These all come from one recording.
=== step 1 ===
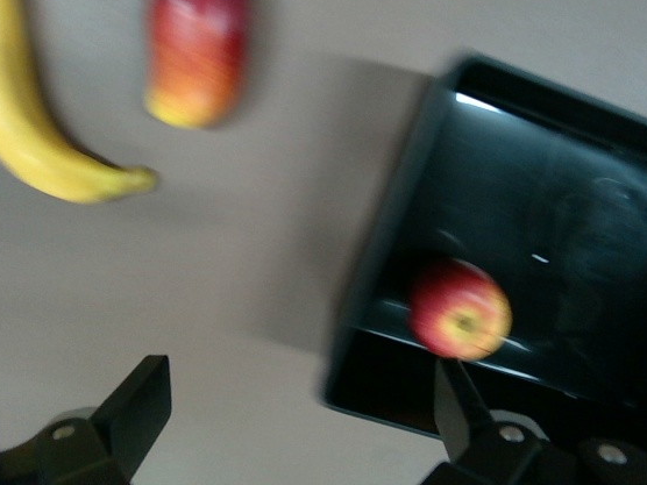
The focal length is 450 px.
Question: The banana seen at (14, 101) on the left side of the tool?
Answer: Yes

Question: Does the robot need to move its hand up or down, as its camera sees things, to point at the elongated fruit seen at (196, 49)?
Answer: Up

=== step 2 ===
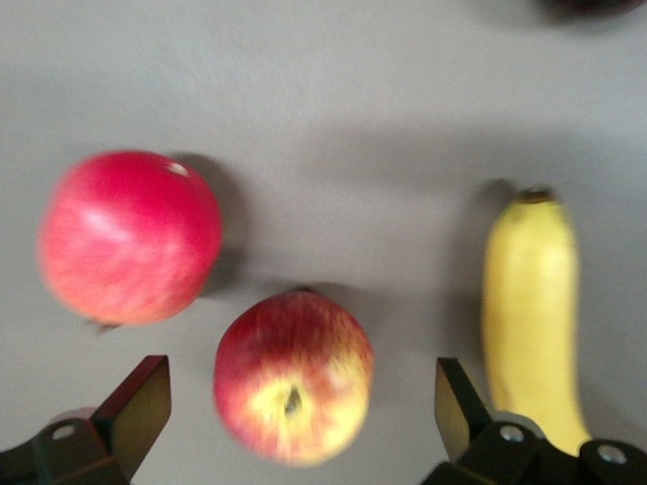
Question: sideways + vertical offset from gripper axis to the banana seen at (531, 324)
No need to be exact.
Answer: Right by 98 millimeters, up by 10 millimeters

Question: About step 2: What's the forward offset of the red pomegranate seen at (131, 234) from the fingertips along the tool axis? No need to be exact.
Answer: 15 millimeters

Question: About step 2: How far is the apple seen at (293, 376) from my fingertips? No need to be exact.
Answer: 18 millimeters

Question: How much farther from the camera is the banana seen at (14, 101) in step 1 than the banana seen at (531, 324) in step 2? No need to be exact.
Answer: 119 millimeters

